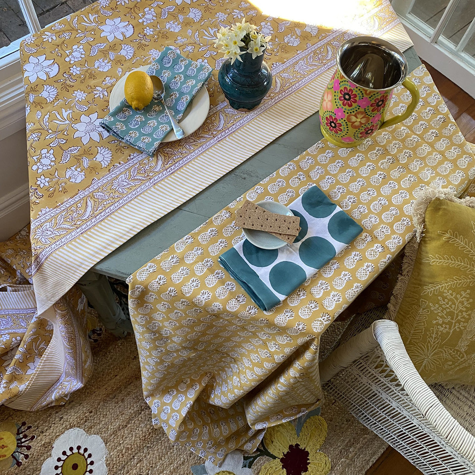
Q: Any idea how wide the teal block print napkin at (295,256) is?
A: About 12.5 cm across.
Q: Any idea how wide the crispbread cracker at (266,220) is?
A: About 3.4 cm across.
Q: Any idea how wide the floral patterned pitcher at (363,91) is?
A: About 20.3 cm across.
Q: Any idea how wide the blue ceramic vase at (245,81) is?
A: About 10.3 cm across.
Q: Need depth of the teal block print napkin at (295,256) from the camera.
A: 114.6 cm or so.
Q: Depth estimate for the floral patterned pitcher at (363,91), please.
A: 113.9 cm, roughly.
